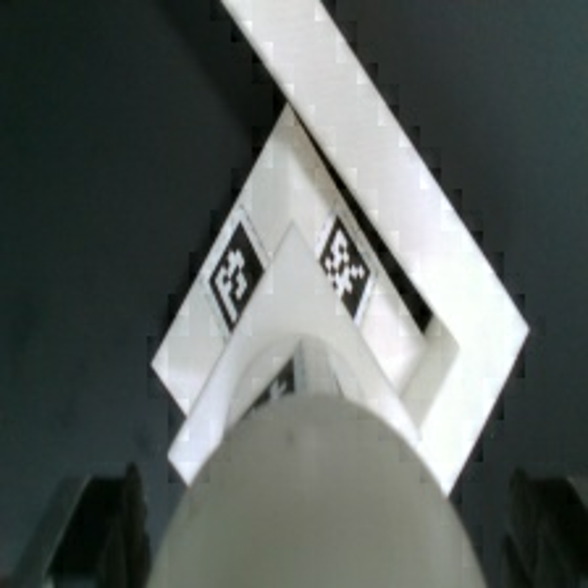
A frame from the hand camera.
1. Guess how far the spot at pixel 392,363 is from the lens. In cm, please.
17.7cm.
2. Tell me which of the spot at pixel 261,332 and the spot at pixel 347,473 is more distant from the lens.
The spot at pixel 261,332.
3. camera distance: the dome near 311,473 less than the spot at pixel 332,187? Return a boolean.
True
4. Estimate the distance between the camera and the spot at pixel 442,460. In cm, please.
16.7cm.
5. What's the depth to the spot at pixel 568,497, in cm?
7.6cm.
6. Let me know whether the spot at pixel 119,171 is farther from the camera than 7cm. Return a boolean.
True
